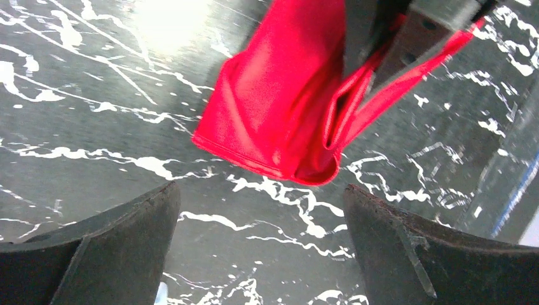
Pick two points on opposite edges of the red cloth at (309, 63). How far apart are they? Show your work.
Real span ≈ 11.0 cm
Endpoints: (264, 19), (369, 123)
Span in the image = √((369 - 264)² + (123 - 19)²) = 148 px
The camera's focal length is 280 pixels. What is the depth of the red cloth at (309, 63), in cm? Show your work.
Depth = focal length · real span / span in the image = 280 · 11.0 / 148 = 20.8 cm
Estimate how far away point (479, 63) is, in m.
0.265
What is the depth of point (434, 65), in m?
0.165
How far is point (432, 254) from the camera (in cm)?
7.1
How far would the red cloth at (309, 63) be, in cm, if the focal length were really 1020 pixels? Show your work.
Depth = focal length · real span / span in the image = 1020 · 11.0 / 148 = 75.8 cm
